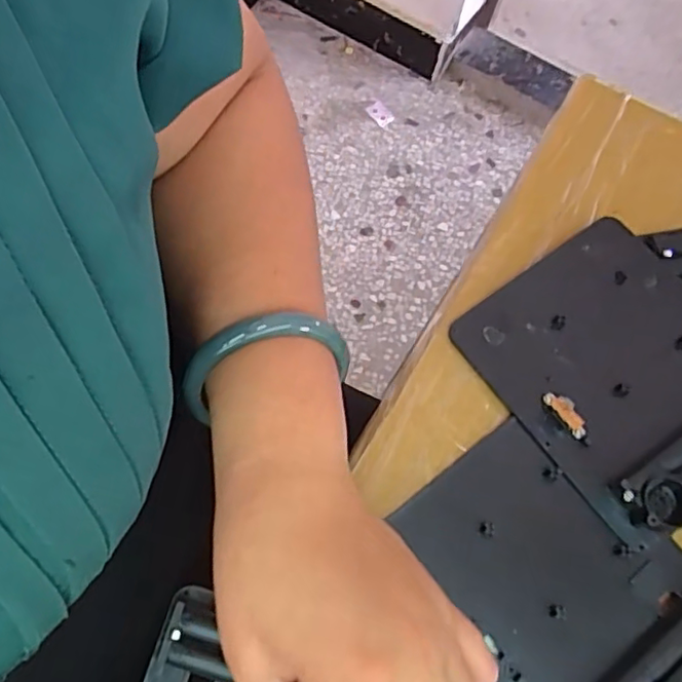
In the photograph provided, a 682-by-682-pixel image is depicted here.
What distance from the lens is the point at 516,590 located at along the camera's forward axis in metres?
0.280

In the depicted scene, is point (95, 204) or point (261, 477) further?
point (261, 477)

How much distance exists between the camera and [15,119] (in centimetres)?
14.5

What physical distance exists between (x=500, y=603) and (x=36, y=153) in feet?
0.817

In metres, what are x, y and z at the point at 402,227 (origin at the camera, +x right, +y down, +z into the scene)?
(0.115, -0.219, 1.242)

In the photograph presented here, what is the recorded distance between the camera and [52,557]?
0.560ft

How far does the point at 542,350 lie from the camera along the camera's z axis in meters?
0.317

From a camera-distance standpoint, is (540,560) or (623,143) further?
(623,143)

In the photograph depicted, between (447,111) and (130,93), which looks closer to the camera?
(130,93)

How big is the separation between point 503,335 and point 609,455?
7.2cm

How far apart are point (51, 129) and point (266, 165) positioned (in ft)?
0.448

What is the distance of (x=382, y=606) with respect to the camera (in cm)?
20.3

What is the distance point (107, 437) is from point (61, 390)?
2.1 centimetres

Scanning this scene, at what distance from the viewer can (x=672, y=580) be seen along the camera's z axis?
0.934ft

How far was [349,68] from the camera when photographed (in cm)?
138.3

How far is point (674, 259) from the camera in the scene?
0.331m

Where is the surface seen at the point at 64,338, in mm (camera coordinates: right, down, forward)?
(-71, -1, 158)

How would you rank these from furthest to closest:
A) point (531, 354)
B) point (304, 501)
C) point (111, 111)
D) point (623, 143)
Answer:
point (623, 143) → point (531, 354) → point (304, 501) → point (111, 111)

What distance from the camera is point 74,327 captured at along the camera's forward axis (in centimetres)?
15.9

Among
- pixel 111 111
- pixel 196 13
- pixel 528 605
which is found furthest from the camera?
pixel 528 605

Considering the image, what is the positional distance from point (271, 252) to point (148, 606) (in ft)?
0.621

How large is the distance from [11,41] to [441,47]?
49.95 inches

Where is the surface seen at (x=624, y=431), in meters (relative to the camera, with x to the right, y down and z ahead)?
(0.130, 0.042, 0.300)
